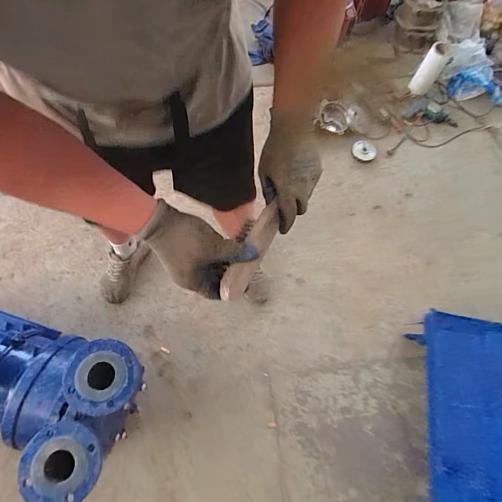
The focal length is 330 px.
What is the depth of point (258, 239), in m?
0.451
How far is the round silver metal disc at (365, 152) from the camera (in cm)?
162.7
